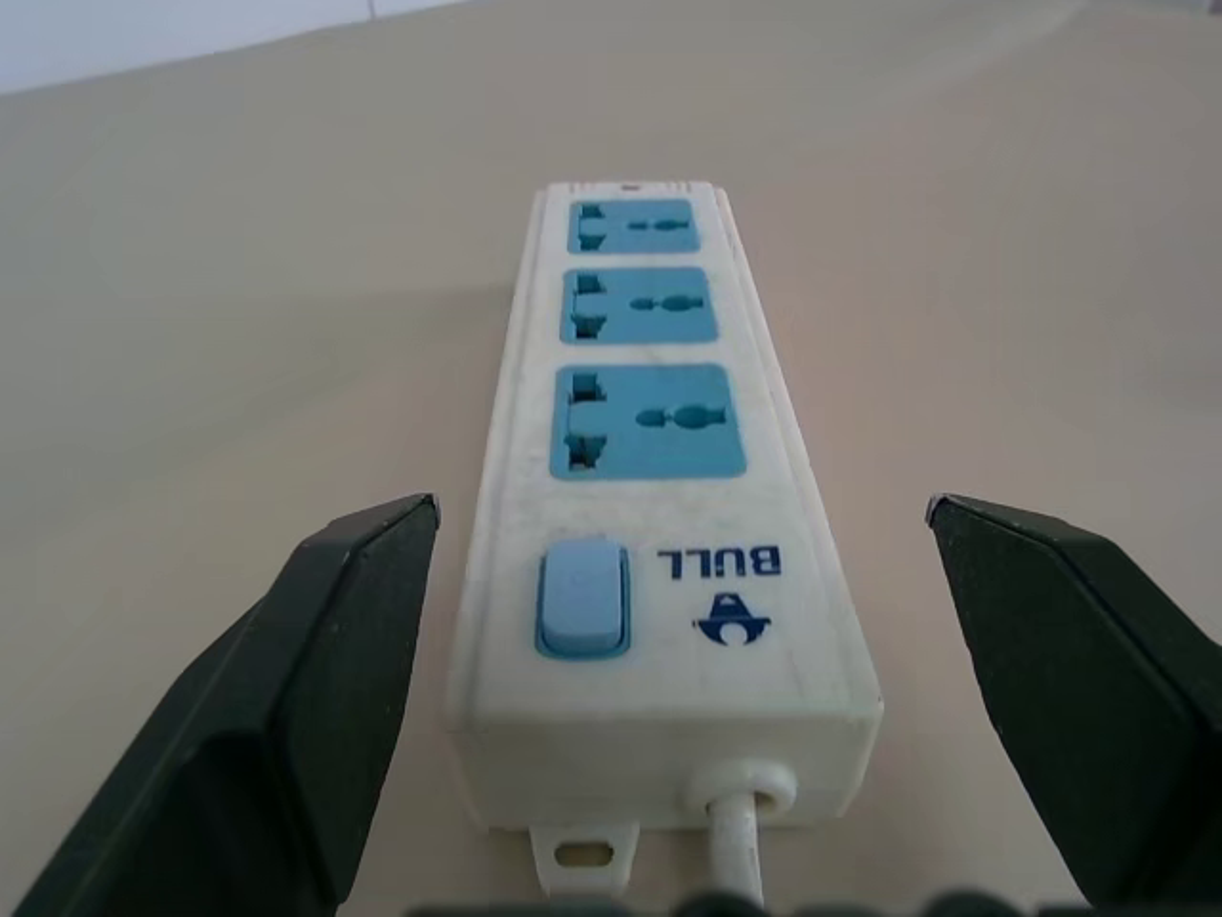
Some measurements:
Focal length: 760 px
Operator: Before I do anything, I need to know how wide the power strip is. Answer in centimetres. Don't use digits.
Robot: Five centimetres
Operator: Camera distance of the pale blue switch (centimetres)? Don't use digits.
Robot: Eleven centimetres
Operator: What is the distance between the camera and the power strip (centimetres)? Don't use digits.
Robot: Ten centimetres
